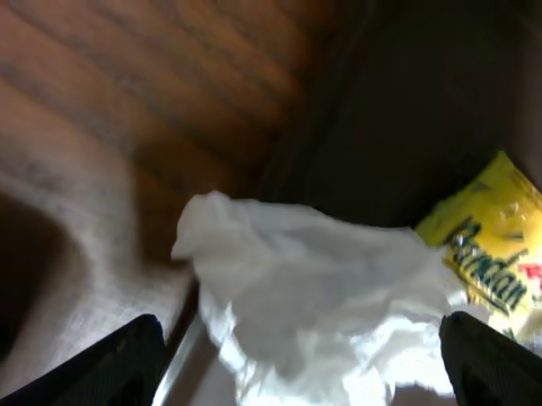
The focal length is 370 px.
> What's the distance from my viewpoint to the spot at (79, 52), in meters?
0.100 meters.
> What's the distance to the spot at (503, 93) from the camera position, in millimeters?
120 millimeters.
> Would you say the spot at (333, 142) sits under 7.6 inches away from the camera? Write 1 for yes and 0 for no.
1
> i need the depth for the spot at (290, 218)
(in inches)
3.7 inches.
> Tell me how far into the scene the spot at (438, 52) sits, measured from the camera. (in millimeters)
114 millimeters.
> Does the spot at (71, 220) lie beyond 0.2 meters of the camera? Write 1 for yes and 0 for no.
0
